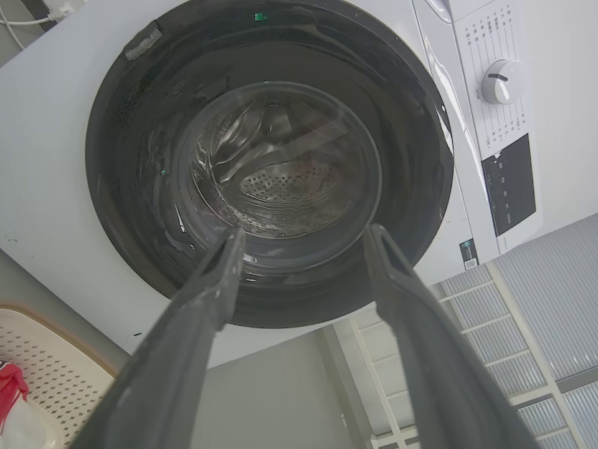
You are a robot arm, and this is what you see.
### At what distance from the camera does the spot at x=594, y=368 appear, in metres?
1.87 meters

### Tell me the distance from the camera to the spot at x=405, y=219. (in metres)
0.46 meters

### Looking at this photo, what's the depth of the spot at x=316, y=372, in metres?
1.62 meters

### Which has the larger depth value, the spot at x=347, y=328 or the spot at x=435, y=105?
The spot at x=347, y=328

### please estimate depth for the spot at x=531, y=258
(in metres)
2.00 meters

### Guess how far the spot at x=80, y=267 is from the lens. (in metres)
0.52 meters

